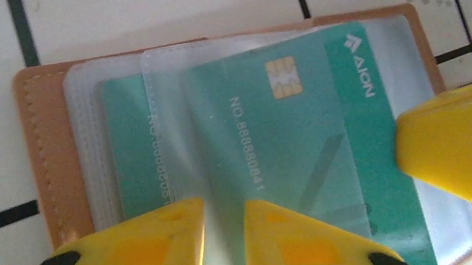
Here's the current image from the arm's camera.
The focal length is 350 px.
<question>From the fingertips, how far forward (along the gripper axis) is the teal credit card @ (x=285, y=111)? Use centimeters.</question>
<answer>1.5 centimeters</answer>
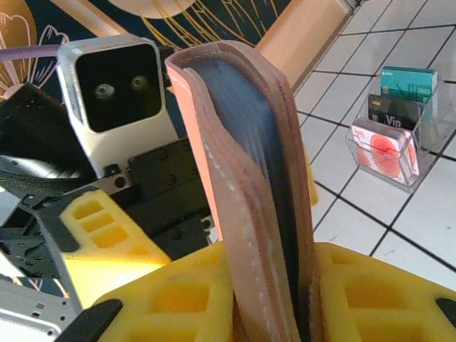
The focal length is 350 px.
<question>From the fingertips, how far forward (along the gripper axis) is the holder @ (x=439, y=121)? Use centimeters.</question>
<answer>28.3 centimeters</answer>
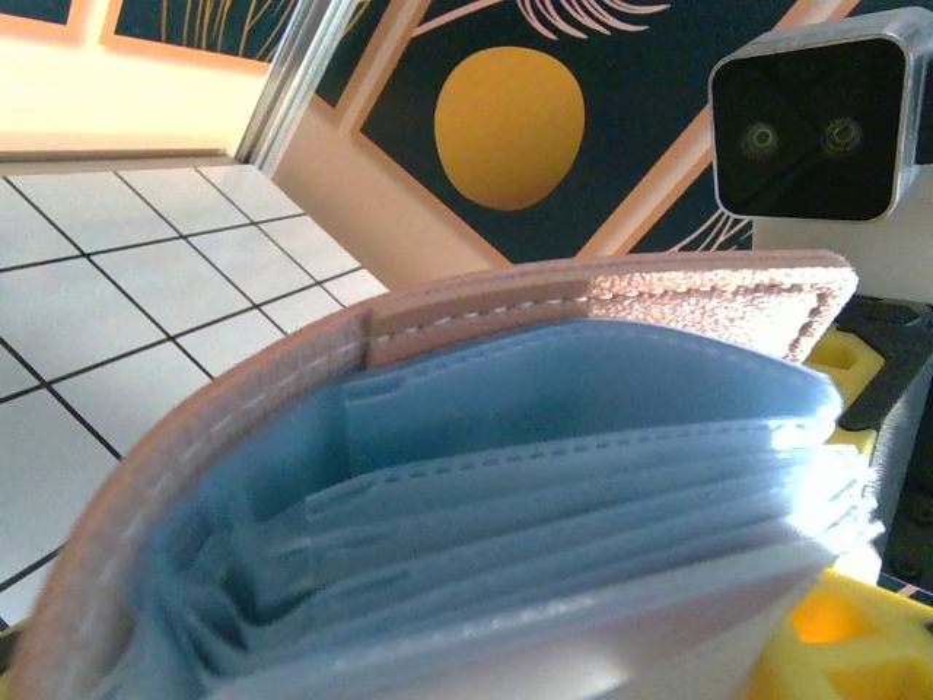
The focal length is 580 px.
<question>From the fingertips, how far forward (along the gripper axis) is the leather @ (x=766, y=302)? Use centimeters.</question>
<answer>0.8 centimeters</answer>
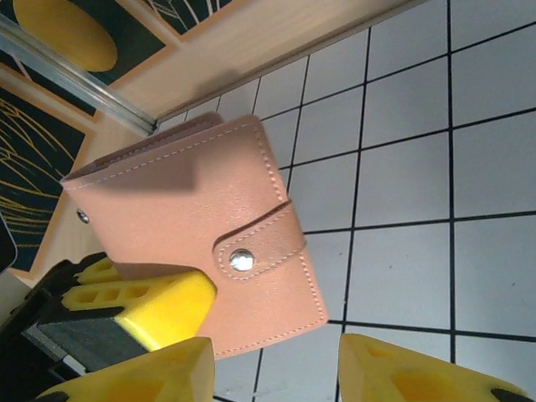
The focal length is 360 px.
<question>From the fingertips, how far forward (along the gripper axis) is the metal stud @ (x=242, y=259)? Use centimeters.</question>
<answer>5.7 centimeters</answer>
